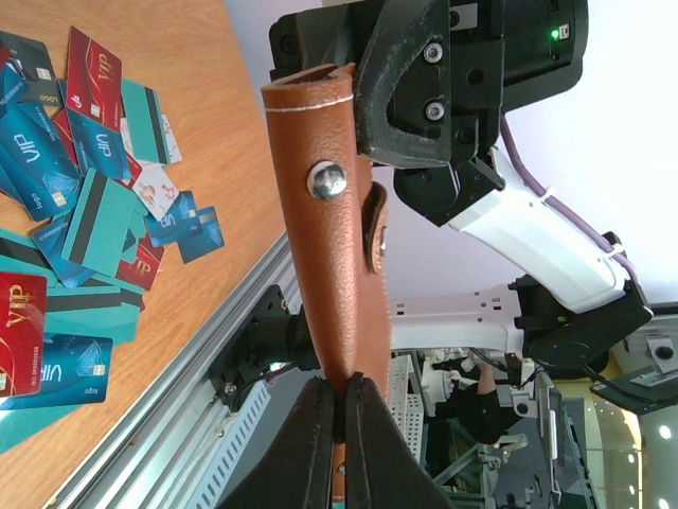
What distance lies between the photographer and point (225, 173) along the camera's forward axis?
0.567 metres

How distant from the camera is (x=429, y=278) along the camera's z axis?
0.823 meters

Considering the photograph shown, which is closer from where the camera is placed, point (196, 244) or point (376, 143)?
point (376, 143)

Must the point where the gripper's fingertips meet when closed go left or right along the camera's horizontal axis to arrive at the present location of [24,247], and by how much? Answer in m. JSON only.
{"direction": "left", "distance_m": 0.234}

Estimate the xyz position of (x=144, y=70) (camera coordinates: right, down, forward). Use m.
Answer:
(-0.208, -0.197, 0.448)

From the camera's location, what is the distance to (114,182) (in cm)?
38.3

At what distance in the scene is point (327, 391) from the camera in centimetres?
8.5

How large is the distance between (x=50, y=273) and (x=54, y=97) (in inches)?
5.85

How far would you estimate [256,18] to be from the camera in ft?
2.137

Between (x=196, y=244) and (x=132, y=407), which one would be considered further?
(x=196, y=244)

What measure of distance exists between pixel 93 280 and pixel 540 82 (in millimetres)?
369

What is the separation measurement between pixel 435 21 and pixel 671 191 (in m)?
0.671

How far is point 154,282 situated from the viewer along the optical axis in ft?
1.383

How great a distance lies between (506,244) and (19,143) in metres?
0.385

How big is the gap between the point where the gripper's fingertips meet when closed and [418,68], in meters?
0.121

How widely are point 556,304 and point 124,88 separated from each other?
0.486 m

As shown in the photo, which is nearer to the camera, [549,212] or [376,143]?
[376,143]

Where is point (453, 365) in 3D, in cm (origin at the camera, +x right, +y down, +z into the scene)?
(41.9, 40.3, 146.5)

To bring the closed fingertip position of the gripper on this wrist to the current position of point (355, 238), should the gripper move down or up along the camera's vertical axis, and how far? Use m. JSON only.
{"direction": "up", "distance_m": 0.037}

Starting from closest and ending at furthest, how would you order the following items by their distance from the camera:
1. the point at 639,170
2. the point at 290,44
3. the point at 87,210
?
the point at 290,44 < the point at 87,210 < the point at 639,170

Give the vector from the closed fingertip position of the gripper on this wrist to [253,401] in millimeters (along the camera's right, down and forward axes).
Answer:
(-109, 165, 453)

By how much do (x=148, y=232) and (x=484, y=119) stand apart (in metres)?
0.351

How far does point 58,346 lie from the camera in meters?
0.319

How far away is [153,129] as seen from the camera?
44.7 cm

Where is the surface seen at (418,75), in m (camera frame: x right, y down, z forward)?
(0.031, -0.066, 0.154)

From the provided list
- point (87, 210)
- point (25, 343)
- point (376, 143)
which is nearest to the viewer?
point (376, 143)

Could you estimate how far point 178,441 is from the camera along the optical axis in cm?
41.9
